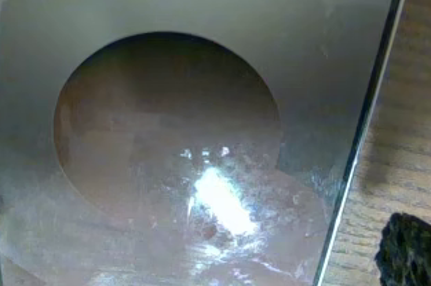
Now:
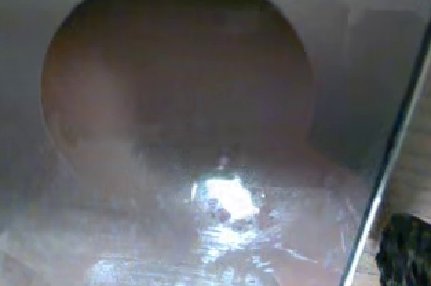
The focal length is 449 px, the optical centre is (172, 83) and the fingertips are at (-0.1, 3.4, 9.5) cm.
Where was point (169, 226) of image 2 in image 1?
[162, 243]
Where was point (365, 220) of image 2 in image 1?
[329, 236]
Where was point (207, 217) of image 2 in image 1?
[194, 235]
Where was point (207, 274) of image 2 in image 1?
[194, 285]
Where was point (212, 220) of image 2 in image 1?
[198, 238]
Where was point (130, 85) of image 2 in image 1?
[128, 123]
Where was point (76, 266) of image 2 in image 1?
[80, 278]
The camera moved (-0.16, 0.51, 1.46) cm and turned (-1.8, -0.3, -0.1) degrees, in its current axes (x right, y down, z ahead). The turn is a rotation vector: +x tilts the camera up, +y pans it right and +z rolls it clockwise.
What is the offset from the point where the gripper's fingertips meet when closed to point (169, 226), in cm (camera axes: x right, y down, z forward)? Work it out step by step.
In image 1: (162, 243)
Lens distortion: small
Without the rotation = (162, 243) rotated by (1.8, 0.3, 0.1) degrees = (164, 227)
Disparity in x = 164 - 169 = -5 px, too small to triangulate
Depth by eye ≈ 8.9 cm
Right of the camera = (x - centre x) * depth / focal length = (169 - 172) * 8.9 / 449 = -0.1 cm
Down from the camera = (y - centre y) * depth / focal length = (226 - 83) * 8.9 / 449 = 2.8 cm
Offset = (right, down, depth) - fingertips = (-0.1, 2.8, 8.9) - (-0.1, 3.4, 9.5) = (0.0, -0.6, -0.6) cm
Between the fingers? yes
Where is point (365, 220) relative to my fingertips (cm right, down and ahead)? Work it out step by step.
In image 1: (329, 236)
Lens distortion: small
Without the rotation = (329, 236) rotated by (1.8, 0.3, 0.1) degrees = (330, 221)
Disparity in x = 330 - 365 = -35 px
Pixels from centre = 330 - 172 = 158 px
Depth = (focal length * move right - pixels from centre * move ahead) / disparity = (449 * (-0.16) - 158 * 1.46) / (-35) = (-71.84 - 230.68) / (-35) = -302.52 / (-35) = 8.6 cm
Right of the camera = (x - centre x) * depth / focal length = (365 - 172) * 8.6 / 449 = 3.7 cm
Down from the camera = (y - centre y) * depth / focal length = (220 - 83) * 8.6 / 449 = 2.6 cm
Offset = (right, down, depth) - fingertips = (3.7, 2.6, 8.6) - (-0.1, 3.4, 9.5) = (3.8, -0.8, -0.9) cm
Between the fingers? maybe
